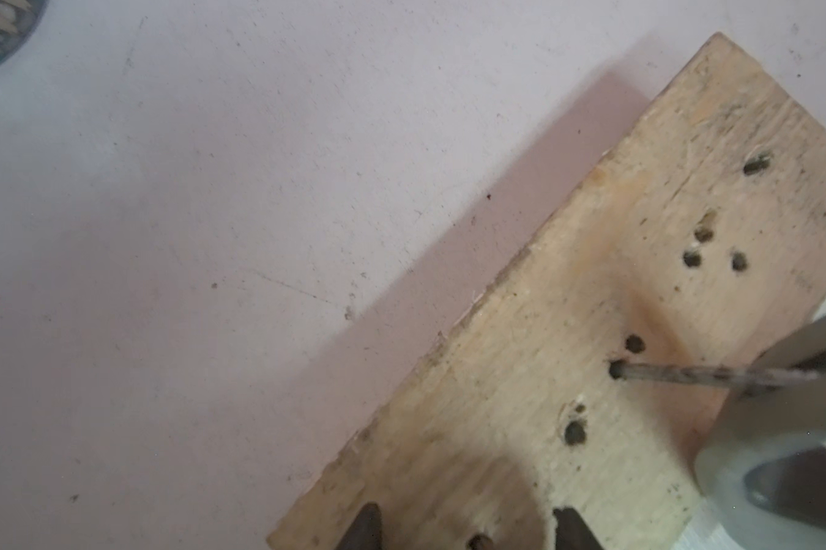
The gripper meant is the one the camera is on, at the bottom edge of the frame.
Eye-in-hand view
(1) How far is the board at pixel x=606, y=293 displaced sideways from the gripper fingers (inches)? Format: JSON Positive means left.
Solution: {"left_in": -1.5}
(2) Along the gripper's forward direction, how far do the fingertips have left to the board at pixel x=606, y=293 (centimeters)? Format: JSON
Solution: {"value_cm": 3.7}
